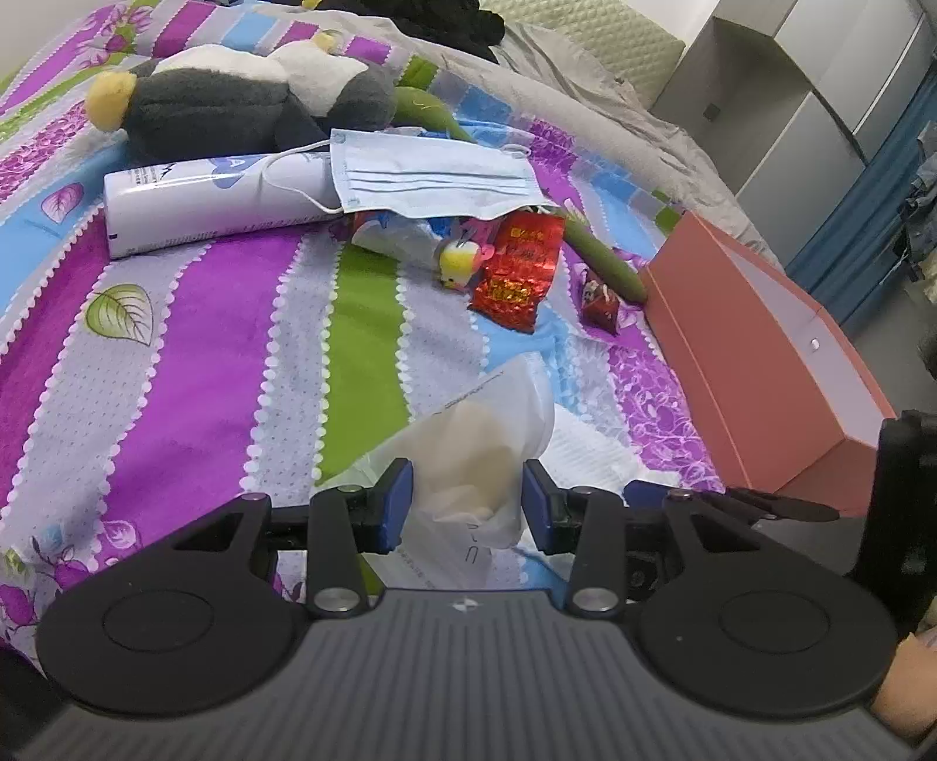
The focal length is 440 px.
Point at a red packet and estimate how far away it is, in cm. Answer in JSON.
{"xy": [519, 273], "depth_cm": 33.8}
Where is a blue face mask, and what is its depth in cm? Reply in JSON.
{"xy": [417, 178], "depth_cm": 32.2}
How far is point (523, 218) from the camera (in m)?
0.351
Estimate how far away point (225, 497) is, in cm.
16.9
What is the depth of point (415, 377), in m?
0.263
